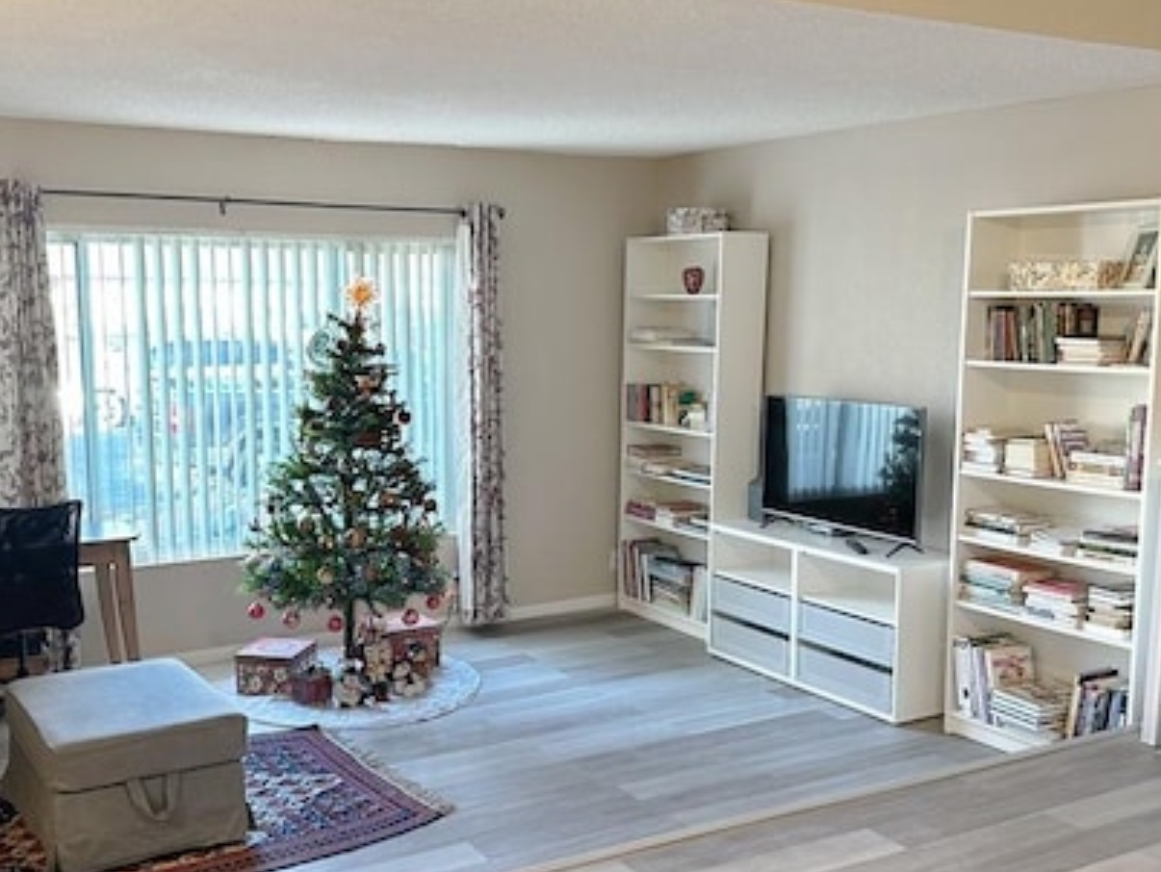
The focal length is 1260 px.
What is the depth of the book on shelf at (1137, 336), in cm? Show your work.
Edge pixels: (1144, 308), (1134, 364)
True size ~ 18.9 cm
Size in the image = sqrt((1144 - 1134)**2 + (364 - 308)**2) = 57 px
Distance = focal length * true size / size in the image = 1260 * 18.9 / 57 = 417.8 cm
